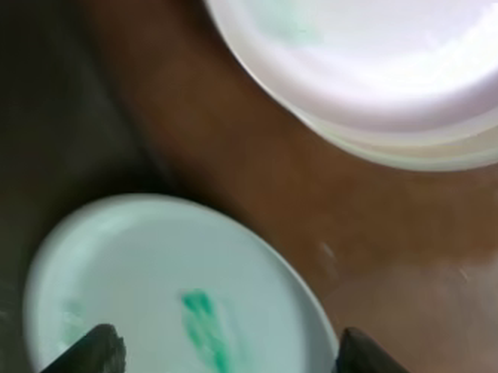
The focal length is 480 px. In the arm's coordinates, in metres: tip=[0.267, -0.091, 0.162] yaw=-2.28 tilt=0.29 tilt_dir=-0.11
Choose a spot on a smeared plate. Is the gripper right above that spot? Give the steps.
Smeared plate: pixel (150, 266)
Spot straight below the gripper: (280, 179)
Gap right in the image ~ -0.070 m
Gap up in the image ~ -0.050 m
Image right, in the arm's axes = (cos(yaw), sin(yaw)) = (cos(-2.28), sin(-2.28)) = (-0.651, -0.759)
Image up, in the arm's axes = (-sin(yaw), cos(yaw)) = (0.759, -0.651)
Move = gap right * image right + gap up * image up = -0.070 * (-0.651, -0.759) + (-0.050) * (0.759, -0.651) = (0.008, 0.086) m
New position = tip + move = (0.267, -0.091) + (0.008, 0.086) = (0.275, -0.005) m
Distance to move = sqrt(0.008**2 + 0.086**2) = 0.086 m
Lined up (within 0.02 m)? 0.086 >= 0.02, so no
